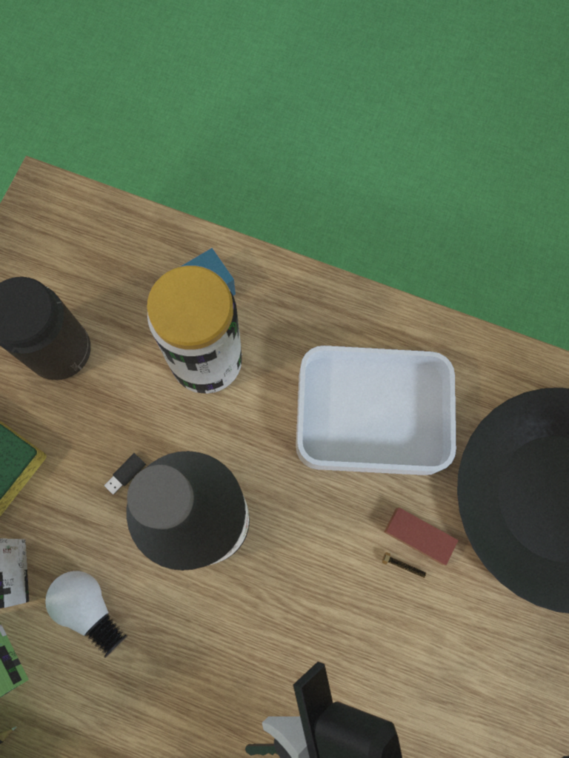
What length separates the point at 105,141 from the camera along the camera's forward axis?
1.392 metres

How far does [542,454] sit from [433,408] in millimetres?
111

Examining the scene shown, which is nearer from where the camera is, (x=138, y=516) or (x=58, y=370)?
(x=138, y=516)

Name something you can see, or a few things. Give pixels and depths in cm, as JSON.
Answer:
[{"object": "bolt", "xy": [402, 565], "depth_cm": 60.0}, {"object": "bulb", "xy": [83, 610], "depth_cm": 55.1}]

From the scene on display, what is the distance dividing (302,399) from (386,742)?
12.82 inches

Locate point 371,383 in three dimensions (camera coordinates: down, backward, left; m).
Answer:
(0.004, -0.645, -0.084)

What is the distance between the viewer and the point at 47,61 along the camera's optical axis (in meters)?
1.434

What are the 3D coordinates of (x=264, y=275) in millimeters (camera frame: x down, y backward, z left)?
(-104, -672, 20)

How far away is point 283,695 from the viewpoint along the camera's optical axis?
0.577 meters

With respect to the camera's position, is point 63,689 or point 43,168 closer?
point 63,689

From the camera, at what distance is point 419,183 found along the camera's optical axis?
4.563ft

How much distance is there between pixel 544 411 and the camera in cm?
63.3

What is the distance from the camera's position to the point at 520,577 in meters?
0.593

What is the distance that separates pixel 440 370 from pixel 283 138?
92.4 centimetres

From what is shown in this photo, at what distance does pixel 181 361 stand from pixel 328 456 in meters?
0.178

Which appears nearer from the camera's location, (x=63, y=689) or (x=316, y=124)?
(x=63, y=689)

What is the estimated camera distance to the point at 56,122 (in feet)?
4.589

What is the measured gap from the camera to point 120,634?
559 mm
